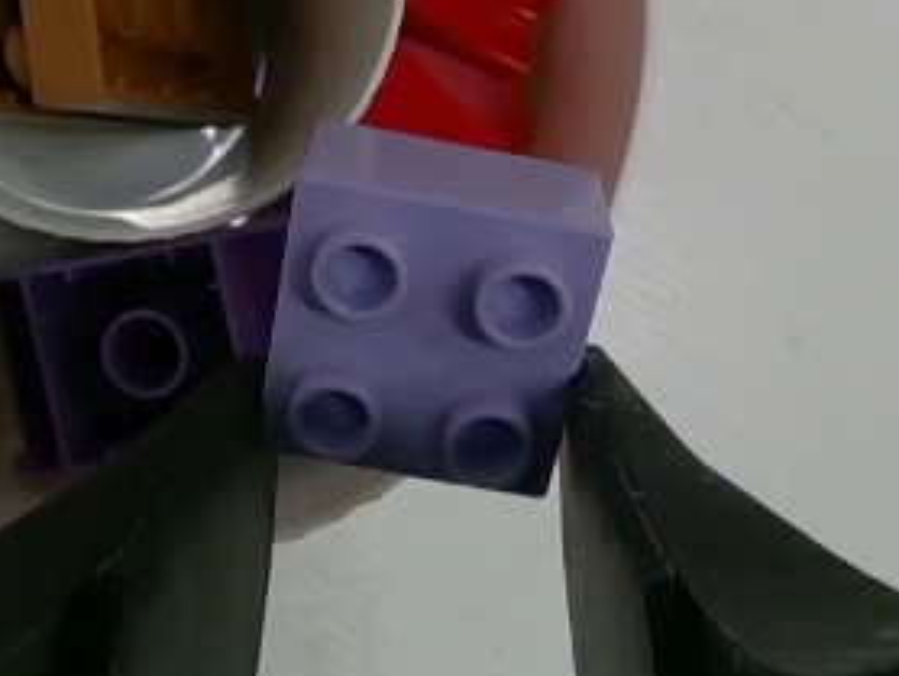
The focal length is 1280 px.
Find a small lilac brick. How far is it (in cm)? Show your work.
Location: (441, 279)
Edge pixels: (404, 474), (465, 150)
Size in the image = sqrt((465 - 404)^2 + (474 - 150)^2) = 330 px
Physical size ≈ 3.5 cm
Depth = focal length * physical size / size in the image = 1280 * 3.5 / 330 = 13.6 cm
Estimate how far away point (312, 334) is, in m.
0.130
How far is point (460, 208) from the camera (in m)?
0.126
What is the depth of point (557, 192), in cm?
13.4
